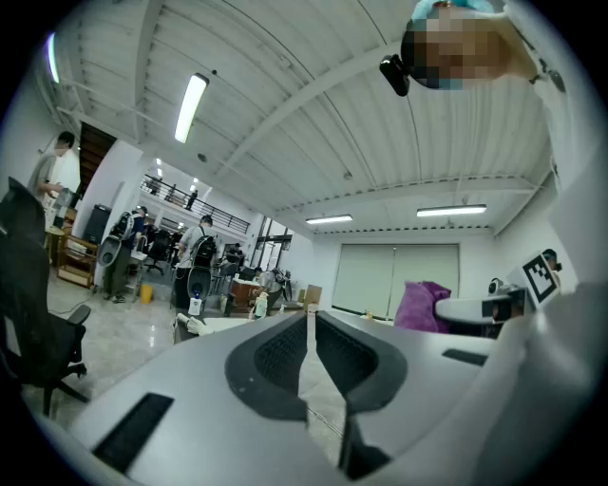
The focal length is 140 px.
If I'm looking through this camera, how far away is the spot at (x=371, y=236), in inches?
163.0 in.

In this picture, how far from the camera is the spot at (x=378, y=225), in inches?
144.5 in.

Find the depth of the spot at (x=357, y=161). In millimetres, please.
1842 mm.

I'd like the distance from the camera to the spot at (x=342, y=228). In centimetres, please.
443.5 cm.

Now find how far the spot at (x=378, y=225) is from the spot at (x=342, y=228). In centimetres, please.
113.2 cm.

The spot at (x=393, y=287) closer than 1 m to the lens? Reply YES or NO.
NO.

